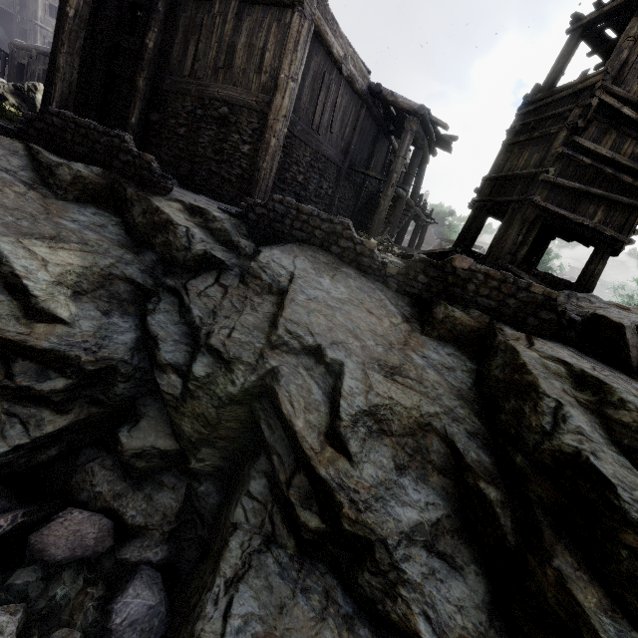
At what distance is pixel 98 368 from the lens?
4836mm

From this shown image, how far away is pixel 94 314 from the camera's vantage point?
5055 mm

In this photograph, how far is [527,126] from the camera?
1136 centimetres

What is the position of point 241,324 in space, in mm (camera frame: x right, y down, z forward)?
(-1239, 88, 5117)

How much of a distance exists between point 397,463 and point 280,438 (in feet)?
5.37

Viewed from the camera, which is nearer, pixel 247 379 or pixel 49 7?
pixel 247 379

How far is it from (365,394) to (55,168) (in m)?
6.55

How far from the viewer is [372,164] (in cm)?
1542

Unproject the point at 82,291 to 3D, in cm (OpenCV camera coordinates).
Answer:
(-373, -43, 502)

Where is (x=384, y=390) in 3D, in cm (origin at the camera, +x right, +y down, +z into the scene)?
(91, 99, 445)

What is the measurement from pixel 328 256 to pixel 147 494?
5067 millimetres

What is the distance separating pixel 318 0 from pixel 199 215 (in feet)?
22.1

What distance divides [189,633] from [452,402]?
13.6 feet

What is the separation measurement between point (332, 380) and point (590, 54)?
50.6 feet

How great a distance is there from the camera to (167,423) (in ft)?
17.1

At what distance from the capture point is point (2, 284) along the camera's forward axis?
430 cm

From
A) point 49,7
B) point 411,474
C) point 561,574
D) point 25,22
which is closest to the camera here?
point 561,574

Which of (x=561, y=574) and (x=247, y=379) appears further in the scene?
(x=247, y=379)

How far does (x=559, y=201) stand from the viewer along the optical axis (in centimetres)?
984

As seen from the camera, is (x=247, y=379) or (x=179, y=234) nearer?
(x=247, y=379)

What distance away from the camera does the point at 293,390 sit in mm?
4477

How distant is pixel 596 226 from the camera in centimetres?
995

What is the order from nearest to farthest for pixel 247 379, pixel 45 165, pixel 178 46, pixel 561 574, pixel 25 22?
pixel 561 574 → pixel 247 379 → pixel 45 165 → pixel 178 46 → pixel 25 22
